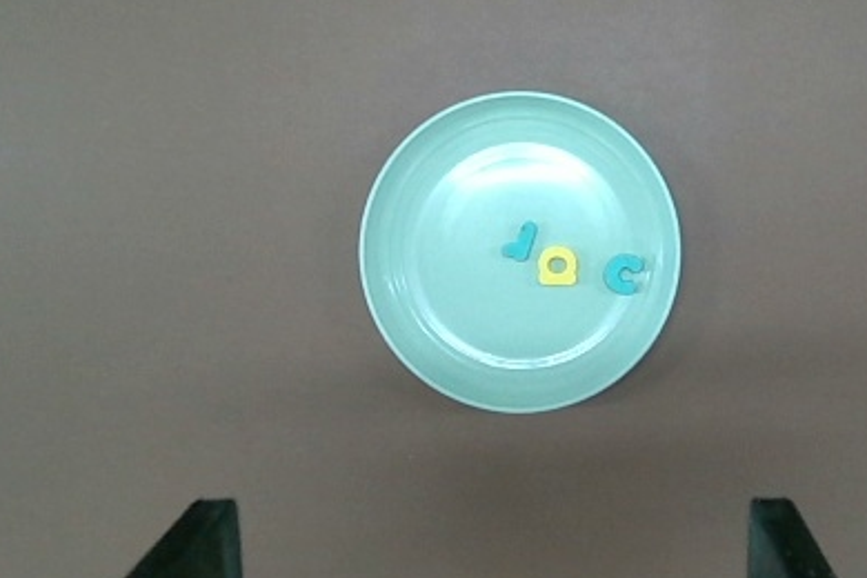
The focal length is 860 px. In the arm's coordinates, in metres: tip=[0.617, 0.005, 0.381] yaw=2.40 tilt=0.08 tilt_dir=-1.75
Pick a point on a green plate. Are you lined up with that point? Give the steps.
Green plate: at (456, 314)
Where the gripper would land: (563, 278)
Error right in the picture ~ -0.067 m
Error up in the picture ~ -0.021 m
Picture right, in the arm's axes = (cos(yaw), sin(yaw)) = (cos(2.40), sin(2.40)) = (-0.737, 0.675)
Picture up, in the arm's axes = (-sin(yaw), cos(yaw)) = (-0.675, -0.737)
Move = error right * picture right + error up * picture up = -0.067 * (-0.737, 0.675) + (-0.021) * (-0.675, -0.737) = (0.064, -0.030) m
New position = tip + move = (0.617, 0.005) + (0.064, -0.030) = (0.681, -0.025) m
Length of the move = sqrt(0.064**2 + (-0.030)**2) = 0.071 m
Lined up (within 0.02 m)? 0.071 >= 0.02, so no
